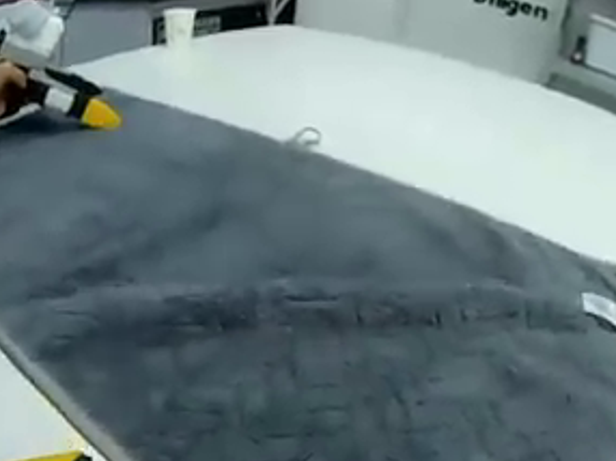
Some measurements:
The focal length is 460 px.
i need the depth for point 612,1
1.854 meters

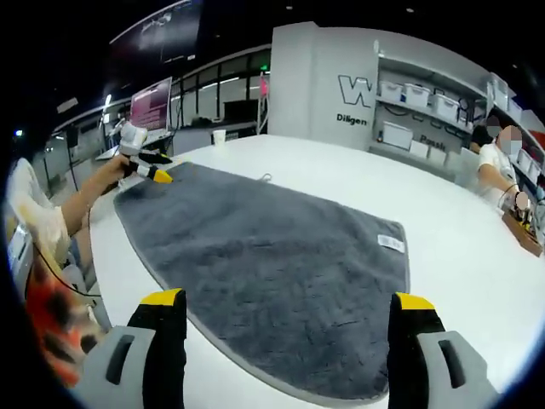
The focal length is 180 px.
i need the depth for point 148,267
0.199 meters

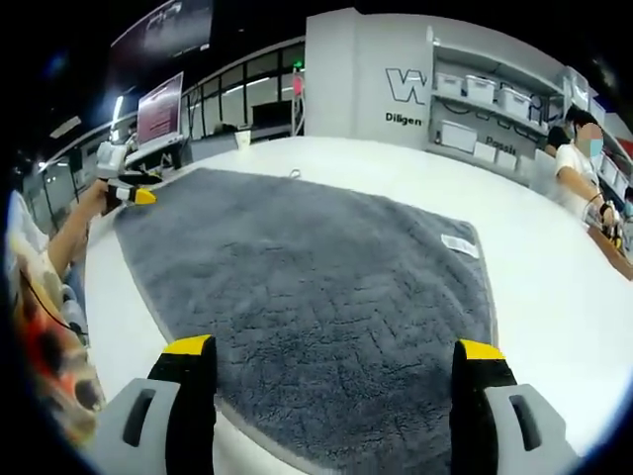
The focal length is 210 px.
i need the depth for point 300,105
2.305 meters

